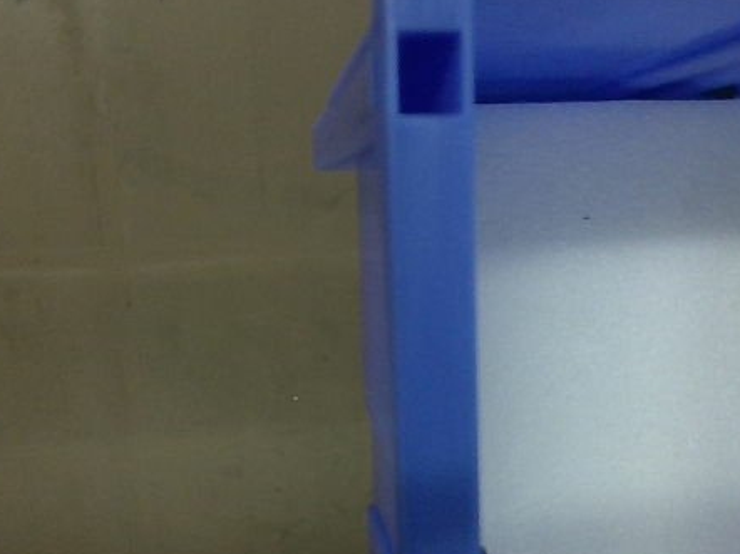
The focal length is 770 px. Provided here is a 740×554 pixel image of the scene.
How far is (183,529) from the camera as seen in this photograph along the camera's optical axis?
384mm

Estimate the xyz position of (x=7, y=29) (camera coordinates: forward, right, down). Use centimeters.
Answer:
(33.6, -15.4, -10.5)

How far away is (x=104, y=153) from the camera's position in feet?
1.145

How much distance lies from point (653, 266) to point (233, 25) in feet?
0.726

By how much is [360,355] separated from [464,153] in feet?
0.939

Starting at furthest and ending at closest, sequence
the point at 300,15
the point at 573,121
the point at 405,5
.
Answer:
the point at 300,15 > the point at 573,121 > the point at 405,5

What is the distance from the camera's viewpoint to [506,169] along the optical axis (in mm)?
203

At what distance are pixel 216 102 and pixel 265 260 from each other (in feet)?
0.242

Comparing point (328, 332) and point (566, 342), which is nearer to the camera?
point (566, 342)

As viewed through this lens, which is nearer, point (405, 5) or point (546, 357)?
point (405, 5)

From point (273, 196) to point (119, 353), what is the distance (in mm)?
104

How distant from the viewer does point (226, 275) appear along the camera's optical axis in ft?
1.196

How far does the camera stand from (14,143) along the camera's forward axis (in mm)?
344

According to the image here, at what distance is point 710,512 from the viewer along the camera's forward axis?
8.49 inches

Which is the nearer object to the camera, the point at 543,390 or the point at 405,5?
the point at 405,5

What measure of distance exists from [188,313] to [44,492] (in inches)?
4.45

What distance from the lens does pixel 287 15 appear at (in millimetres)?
348

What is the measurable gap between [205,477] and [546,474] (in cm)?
21.9

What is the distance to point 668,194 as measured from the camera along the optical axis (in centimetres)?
20.8

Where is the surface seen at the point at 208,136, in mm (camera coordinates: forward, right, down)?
(353, -73, -63)

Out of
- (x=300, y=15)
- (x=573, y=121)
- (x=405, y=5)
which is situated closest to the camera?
(x=405, y=5)

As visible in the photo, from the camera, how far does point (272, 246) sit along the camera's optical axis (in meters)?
0.364

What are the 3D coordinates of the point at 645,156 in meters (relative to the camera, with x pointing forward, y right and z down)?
(0.206, 0.073, -0.032)
